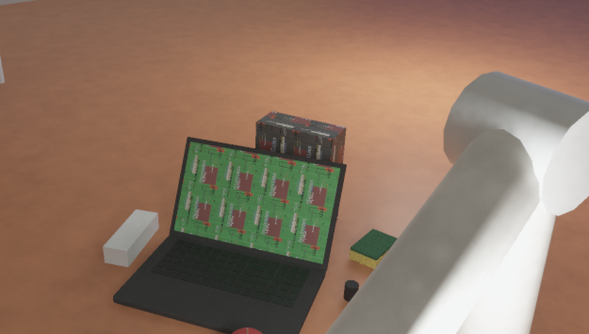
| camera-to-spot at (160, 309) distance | 100 centimetres. |
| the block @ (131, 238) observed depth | 114 centimetres. |
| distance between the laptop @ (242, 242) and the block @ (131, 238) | 21 centimetres. |
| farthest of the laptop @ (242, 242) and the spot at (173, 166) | The spot at (173, 166). |
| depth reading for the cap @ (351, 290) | 105 centimetres. |
